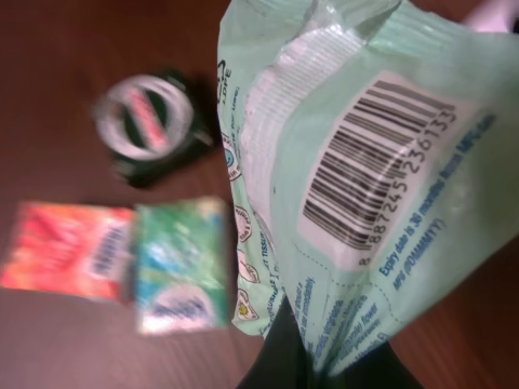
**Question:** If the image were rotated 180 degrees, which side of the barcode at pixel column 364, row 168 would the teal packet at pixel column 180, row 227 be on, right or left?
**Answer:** Right

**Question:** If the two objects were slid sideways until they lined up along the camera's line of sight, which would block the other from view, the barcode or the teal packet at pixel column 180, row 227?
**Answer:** The barcode

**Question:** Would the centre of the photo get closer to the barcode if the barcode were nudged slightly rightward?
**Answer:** No

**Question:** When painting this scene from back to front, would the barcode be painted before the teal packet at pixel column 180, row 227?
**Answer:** No

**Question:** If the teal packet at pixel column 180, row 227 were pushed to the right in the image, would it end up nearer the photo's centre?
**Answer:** Yes

